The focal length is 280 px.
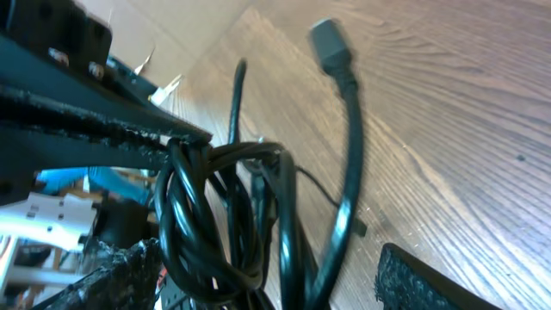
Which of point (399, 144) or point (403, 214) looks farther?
point (399, 144)

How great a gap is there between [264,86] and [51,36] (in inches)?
18.47

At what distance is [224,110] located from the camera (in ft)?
2.077

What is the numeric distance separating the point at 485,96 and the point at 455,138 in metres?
0.058

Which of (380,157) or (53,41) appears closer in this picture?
(53,41)

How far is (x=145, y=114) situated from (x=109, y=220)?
353mm

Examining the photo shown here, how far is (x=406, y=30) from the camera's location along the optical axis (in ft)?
1.363

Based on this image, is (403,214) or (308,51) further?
(308,51)

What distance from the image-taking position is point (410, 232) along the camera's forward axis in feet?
0.963

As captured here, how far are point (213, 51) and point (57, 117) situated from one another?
78.6cm

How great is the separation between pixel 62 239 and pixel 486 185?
1.637ft

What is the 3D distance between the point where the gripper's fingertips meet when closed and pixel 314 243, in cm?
27.7

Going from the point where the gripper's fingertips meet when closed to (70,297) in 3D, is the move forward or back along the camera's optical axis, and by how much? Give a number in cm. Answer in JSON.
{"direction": "back", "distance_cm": 3.7}

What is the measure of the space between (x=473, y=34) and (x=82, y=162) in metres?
0.432

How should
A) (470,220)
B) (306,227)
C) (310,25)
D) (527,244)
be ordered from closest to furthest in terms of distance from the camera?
1. (527,244)
2. (470,220)
3. (306,227)
4. (310,25)

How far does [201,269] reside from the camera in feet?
0.312

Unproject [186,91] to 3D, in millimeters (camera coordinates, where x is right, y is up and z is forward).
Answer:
(-252, 179, 811)

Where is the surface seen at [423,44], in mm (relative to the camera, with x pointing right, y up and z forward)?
(209, 152, 386)

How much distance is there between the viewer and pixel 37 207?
1.158 feet

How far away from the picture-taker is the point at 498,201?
0.259m

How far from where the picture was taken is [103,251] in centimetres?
38.3

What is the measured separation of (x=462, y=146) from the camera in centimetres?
29.9

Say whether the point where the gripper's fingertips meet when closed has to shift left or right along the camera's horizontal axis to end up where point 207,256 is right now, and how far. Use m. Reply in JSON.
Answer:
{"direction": "left", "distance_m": 0.022}

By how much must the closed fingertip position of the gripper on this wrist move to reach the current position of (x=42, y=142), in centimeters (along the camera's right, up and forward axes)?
(-8.1, 3.9, 0.3)

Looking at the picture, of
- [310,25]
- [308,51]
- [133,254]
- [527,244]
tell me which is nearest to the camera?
[133,254]

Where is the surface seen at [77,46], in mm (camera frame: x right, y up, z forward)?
(-92, 50, 130)

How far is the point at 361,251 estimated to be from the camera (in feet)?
1.036
